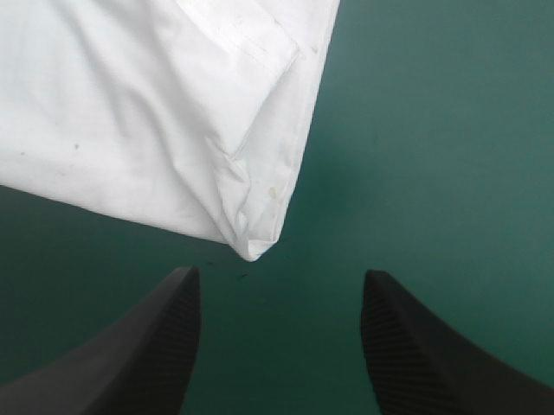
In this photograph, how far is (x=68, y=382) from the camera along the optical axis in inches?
2.62

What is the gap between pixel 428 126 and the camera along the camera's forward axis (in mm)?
220

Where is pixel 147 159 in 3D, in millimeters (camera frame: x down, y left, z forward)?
(-15, 67, 222)

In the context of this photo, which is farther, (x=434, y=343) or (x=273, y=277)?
(x=273, y=277)

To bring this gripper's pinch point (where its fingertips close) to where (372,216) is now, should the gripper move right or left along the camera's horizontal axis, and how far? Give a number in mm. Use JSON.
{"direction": "right", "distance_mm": 50}

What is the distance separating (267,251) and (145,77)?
11.0 centimetres

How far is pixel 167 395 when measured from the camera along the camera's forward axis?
0.094 meters

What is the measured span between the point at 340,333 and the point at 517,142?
0.138 meters

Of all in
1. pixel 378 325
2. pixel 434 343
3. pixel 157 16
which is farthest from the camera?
pixel 157 16

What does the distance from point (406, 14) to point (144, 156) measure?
14.9 centimetres

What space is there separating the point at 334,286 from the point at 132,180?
0.122 metres

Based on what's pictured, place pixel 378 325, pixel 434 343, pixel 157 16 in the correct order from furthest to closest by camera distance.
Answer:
pixel 157 16 → pixel 378 325 → pixel 434 343

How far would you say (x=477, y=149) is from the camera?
221 mm

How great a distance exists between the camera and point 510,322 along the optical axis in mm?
237

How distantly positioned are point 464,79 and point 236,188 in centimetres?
12.6

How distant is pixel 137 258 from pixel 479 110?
0.197 meters

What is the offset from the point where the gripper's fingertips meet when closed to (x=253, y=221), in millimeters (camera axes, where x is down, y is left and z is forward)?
(-14, 13, 99)

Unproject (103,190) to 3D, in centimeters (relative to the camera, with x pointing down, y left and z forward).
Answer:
(0.2, 9.0, 22.5)

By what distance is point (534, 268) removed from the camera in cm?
23.1

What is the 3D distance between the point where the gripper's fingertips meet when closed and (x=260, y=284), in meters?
0.117

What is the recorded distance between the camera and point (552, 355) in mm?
239

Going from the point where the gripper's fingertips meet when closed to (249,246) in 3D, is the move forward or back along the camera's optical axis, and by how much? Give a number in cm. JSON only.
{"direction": "forward", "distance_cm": 10.0}

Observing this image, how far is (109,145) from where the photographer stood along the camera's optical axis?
0.733 feet

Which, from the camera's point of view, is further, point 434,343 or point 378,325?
point 378,325

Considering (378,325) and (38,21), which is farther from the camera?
(38,21)

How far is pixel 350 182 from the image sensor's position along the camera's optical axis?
0.226 meters

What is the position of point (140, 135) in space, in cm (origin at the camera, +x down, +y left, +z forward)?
(-2.7, 7.0, 22.1)
